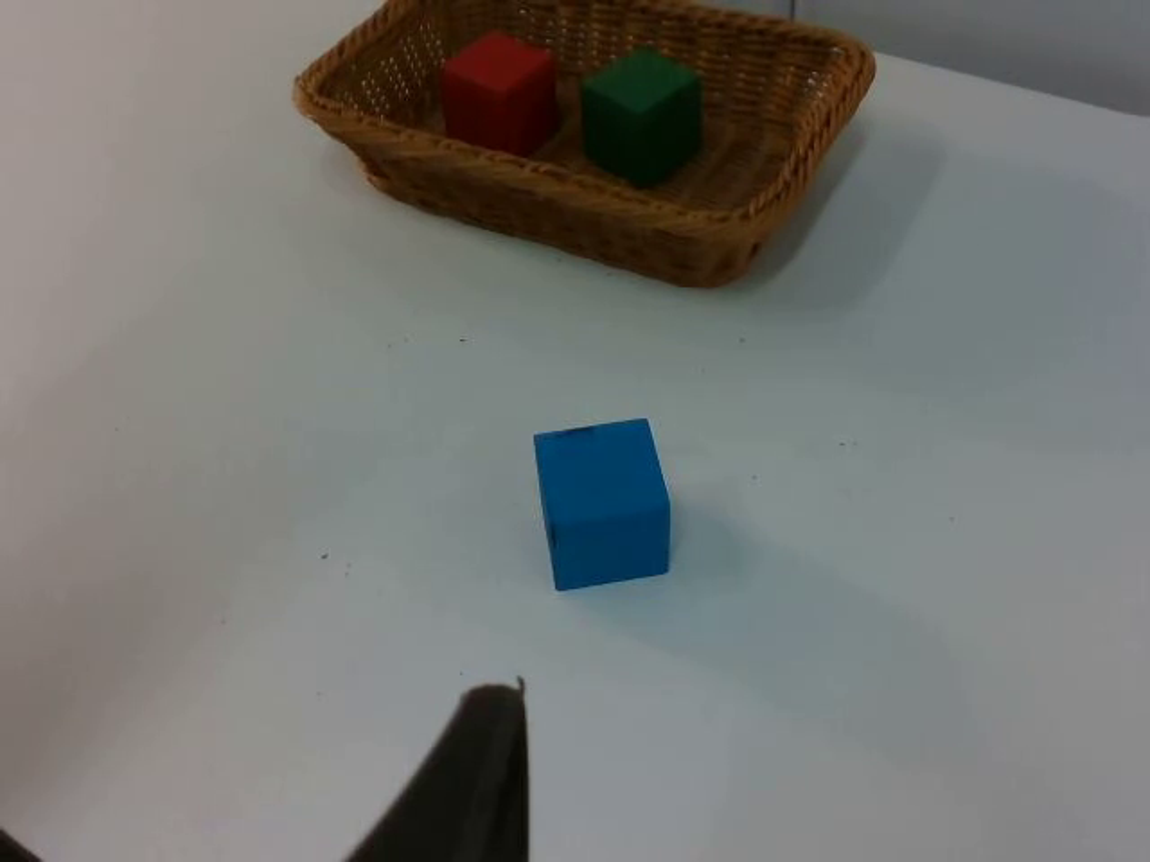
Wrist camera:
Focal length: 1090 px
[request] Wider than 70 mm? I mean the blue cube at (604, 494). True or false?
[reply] False
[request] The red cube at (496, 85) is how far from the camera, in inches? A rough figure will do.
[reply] 24 in.
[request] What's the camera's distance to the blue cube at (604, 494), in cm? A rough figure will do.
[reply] Roughly 44 cm from the viewpoint.
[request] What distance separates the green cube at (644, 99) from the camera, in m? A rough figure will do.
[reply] It's about 0.60 m away.
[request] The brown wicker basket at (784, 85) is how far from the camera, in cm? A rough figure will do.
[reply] Roughly 65 cm.
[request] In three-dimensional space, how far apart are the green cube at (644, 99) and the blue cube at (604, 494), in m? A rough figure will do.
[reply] ~0.27 m
